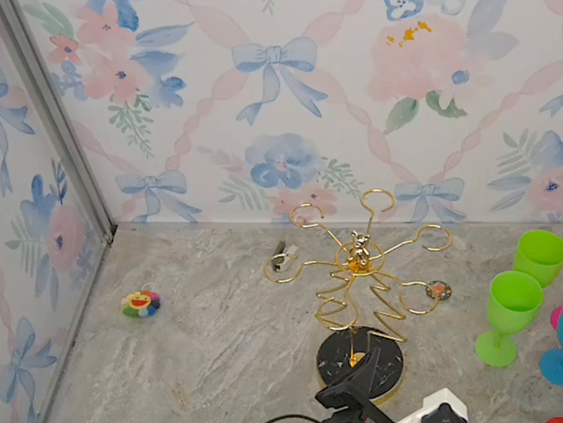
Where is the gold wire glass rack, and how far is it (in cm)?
(371, 313), 86.9 cm
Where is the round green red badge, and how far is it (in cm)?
(440, 292), 112.2 cm
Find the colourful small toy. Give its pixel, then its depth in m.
(143, 303), 1.086 m
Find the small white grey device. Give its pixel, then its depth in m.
(283, 251), 1.167 m
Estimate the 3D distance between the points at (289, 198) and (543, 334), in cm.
57.6
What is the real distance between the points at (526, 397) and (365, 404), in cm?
53.9
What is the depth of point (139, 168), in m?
1.157
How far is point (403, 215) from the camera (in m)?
1.253
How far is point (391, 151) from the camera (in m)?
1.129
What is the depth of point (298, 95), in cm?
103.4
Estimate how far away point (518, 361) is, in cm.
103.4
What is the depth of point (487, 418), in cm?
96.1
